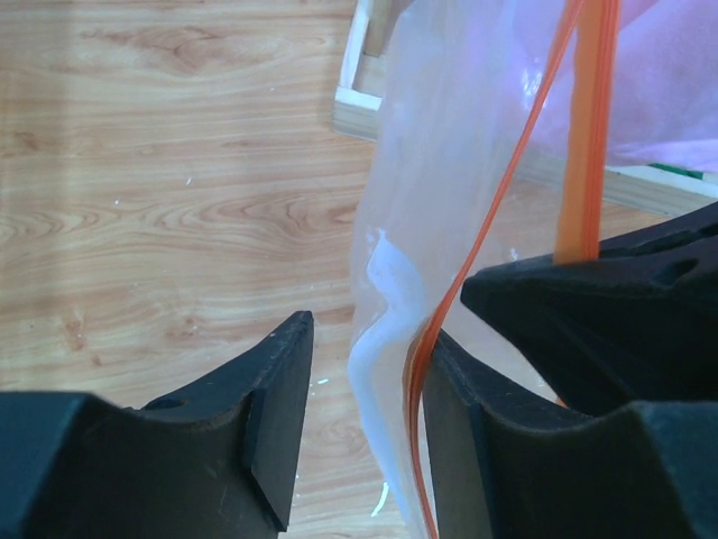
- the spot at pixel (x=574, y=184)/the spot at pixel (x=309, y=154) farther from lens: The spot at pixel (x=309, y=154).
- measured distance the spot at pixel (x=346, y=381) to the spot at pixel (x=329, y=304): 69 millimetres.
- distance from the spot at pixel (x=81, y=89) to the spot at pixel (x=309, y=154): 222 millimetres.
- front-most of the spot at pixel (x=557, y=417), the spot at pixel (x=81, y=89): The spot at pixel (x=557, y=417).
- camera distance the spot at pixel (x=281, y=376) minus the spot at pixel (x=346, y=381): -282 millimetres.
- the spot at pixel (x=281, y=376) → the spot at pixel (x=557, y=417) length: 58 millimetres.
